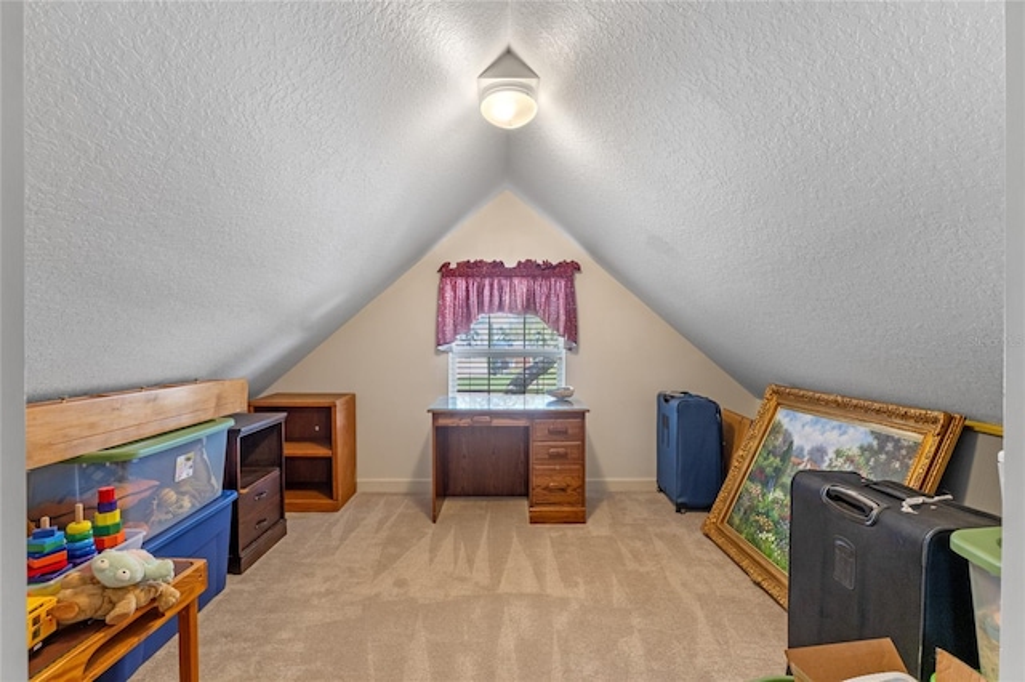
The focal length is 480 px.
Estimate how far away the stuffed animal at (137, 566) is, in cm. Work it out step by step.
Opposite edges: (90, 569), (174, 567)
Real size ≈ 23.4 cm
Apparent size = √((174 - 90)² + (569 - 567)²) = 84 px
Depth = focal length · real size / apparent size = 480 · 23.4 / 84 = 133.7 cm
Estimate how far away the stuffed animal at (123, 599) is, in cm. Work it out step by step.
Opposite edges: (55, 598), (179, 598)
Real size ≈ 33.4 cm
Apparent size = 179 - 55 = 124 px
Depth = focal length · real size / apparent size = 480 · 33.4 / 124 = 129.3 cm
